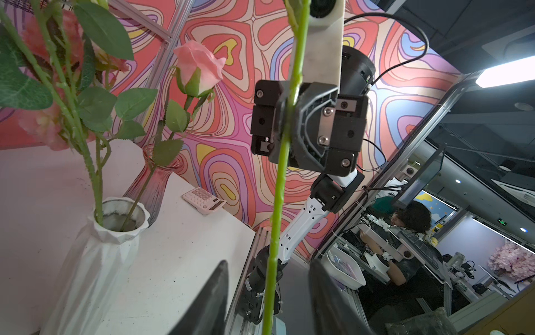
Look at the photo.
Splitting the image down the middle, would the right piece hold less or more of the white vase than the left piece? Less.
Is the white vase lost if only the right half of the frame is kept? Yes.
